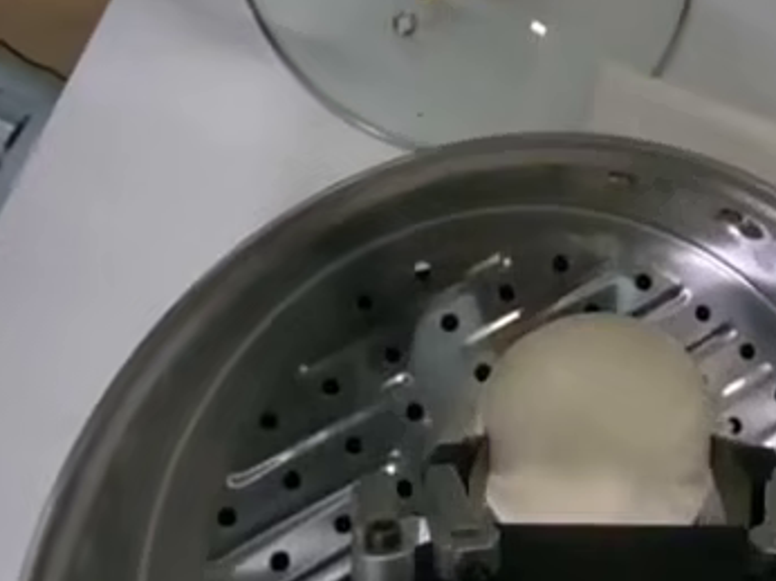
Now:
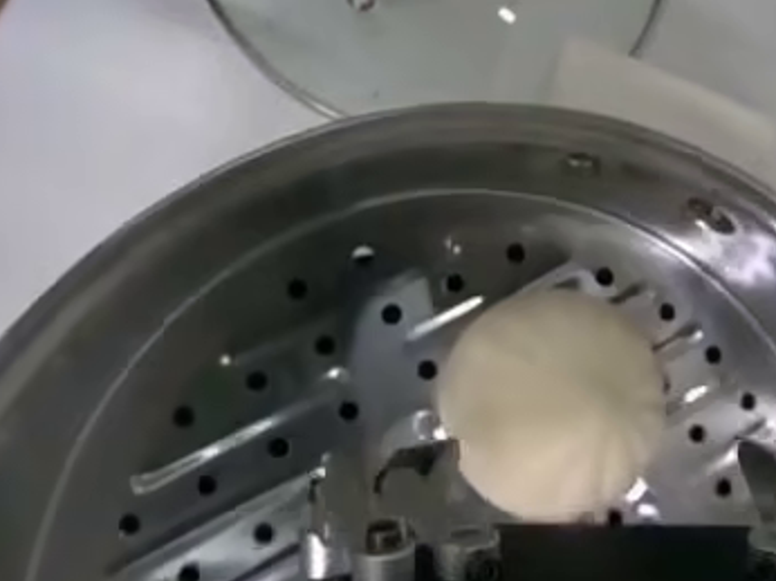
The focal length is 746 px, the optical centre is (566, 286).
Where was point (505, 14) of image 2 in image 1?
[537, 27]
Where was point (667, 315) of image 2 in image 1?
[702, 315]
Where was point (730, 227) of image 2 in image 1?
[758, 234]
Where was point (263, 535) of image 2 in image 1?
[342, 525]
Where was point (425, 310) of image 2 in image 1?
[479, 318]
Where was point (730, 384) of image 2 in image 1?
[764, 378]
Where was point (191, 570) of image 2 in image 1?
[282, 557]
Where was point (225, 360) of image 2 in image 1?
[303, 368]
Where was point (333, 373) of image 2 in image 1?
[398, 378]
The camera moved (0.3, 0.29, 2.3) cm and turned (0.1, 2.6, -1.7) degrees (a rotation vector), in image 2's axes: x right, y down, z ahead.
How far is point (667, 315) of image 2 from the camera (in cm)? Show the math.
Match in image 1: (702, 315)
Lens distortion: small
Without the rotation = (702, 315) rotated by (-0.1, -2.6, 1.7) degrees = (666, 320)
Parallax in y = 320 - 315 = 5 px, too small to triangulate
Depth: about 29.0 cm
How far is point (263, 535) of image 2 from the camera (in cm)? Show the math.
Match in image 1: (342, 525)
Lens distortion: small
Without the rotation = (342, 525) rotated by (-0.1, -2.6, 1.7) degrees = (297, 523)
Parallax in x = 297 - 263 = 34 px
Pixels from centre = 297 - 566 = -269 px
Depth = (focal length * move right - pixels from centre * move ahead) / parallax = (746 * 0.3 - (-269) * 2.3) / 34 = (223.8 - (-618.7)) / 34 = 842.5 / 34 = 24.8 cm
